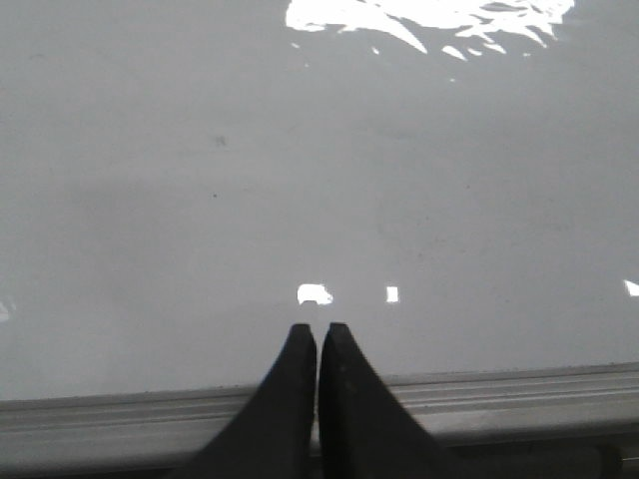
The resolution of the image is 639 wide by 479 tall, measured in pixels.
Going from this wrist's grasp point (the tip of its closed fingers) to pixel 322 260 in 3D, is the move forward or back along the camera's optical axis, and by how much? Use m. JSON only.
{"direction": "forward", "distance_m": 0.042}

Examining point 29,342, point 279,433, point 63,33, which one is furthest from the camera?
point 63,33

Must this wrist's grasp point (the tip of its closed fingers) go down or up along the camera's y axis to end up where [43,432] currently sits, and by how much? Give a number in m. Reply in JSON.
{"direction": "down", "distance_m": 0.025}

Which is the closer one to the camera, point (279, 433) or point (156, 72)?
point (279, 433)

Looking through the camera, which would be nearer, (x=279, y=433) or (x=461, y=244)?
(x=279, y=433)

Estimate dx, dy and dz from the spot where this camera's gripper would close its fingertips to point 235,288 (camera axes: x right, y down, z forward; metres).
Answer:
(-0.026, -0.011, 0.037)

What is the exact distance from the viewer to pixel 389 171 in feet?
0.54

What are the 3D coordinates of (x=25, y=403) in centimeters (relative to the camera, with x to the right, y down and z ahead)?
(-8.3, 5.2, 14.0)

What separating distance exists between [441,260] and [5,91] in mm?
150

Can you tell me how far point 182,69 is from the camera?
16.7cm

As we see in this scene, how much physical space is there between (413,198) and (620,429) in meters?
0.09

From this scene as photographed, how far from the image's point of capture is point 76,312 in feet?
0.48

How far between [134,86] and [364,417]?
0.13m

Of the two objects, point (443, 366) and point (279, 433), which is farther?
point (443, 366)

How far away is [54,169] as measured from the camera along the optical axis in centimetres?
15.5

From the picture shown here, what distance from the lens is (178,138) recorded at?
6.40 inches

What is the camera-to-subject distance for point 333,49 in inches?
6.66

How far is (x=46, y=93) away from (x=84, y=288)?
0.07m

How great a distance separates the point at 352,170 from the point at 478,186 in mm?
42

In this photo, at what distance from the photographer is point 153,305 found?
149 mm

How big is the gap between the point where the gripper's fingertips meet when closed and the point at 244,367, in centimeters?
3.9

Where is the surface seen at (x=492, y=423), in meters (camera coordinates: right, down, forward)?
(0.051, 0.060, 0.146)

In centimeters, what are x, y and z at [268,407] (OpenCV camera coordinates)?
(-0.8, 3.0, 7.8)

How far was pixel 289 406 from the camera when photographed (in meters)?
0.08

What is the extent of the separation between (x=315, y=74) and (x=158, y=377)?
10.8cm

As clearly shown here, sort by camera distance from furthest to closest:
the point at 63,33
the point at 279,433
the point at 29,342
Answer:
the point at 63,33
the point at 29,342
the point at 279,433

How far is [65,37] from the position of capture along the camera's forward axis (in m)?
0.17
